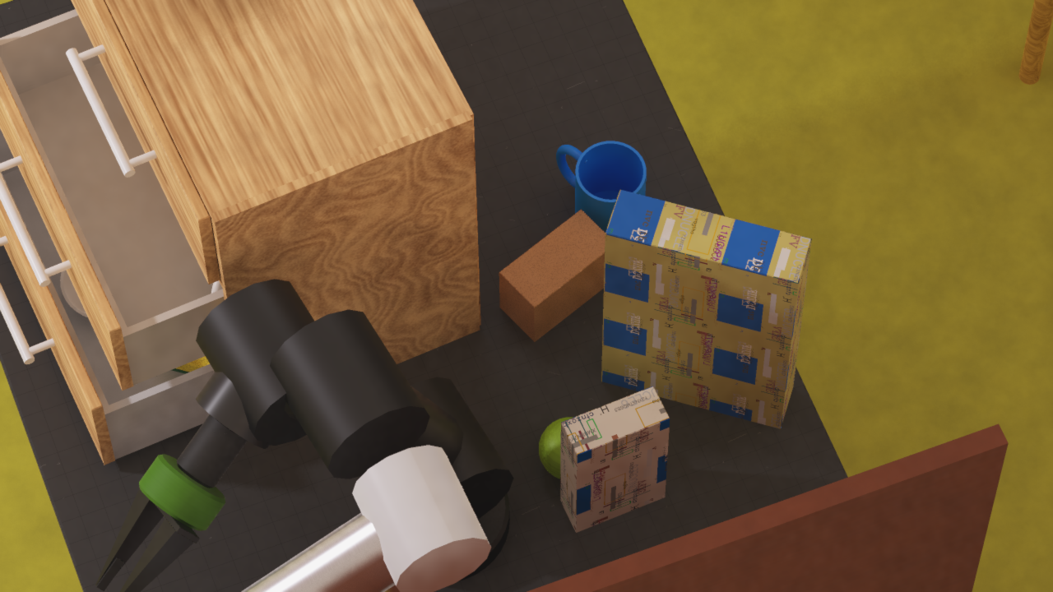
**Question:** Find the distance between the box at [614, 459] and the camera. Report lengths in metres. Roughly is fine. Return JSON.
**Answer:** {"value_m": 3.7}

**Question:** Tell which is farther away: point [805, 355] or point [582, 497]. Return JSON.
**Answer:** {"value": "point [805, 355]"}

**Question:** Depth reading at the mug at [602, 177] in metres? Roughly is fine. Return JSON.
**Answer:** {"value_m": 3.9}

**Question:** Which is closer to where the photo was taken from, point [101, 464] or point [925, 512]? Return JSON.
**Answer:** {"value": "point [925, 512]"}

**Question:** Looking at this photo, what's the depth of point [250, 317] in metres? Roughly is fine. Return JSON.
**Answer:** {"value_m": 3.5}

